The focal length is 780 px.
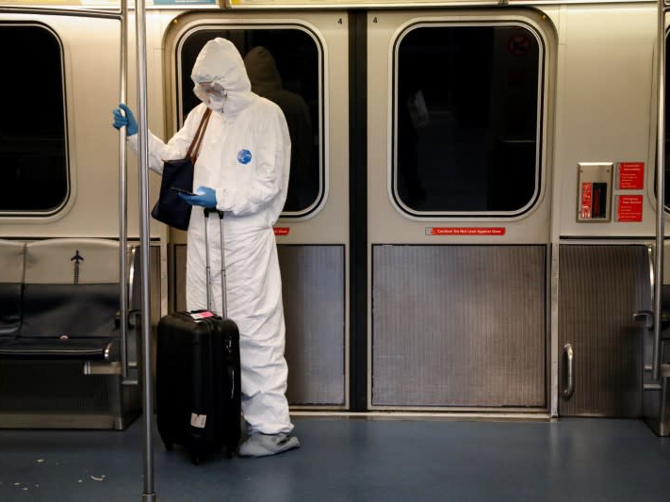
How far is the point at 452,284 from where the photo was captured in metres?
4.89

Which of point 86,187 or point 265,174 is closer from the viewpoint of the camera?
point 265,174

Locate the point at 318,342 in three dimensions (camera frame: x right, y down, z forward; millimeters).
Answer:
(-102, 583, 4943)

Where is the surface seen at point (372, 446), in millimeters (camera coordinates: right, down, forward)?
(211, 1099, 4346)

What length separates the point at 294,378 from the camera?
497cm

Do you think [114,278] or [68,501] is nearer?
[68,501]

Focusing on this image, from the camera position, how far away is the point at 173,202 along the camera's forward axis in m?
4.18

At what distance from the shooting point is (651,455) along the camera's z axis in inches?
165

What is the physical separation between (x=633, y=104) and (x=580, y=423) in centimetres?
197

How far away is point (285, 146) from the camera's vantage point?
4.19m

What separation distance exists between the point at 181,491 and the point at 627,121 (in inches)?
131

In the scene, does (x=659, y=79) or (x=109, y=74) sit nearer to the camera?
(x=659, y=79)

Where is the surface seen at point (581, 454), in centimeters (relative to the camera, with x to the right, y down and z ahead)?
(135, 111, 422)

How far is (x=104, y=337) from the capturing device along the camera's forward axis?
4653mm

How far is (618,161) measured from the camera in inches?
186

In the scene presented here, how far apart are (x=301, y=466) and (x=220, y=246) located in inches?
48.4

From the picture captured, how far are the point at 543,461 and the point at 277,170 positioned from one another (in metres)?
2.09

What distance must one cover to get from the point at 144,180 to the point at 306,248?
2477 millimetres

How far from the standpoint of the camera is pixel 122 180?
4179mm

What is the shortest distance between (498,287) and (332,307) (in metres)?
1.05

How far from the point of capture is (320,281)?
492cm
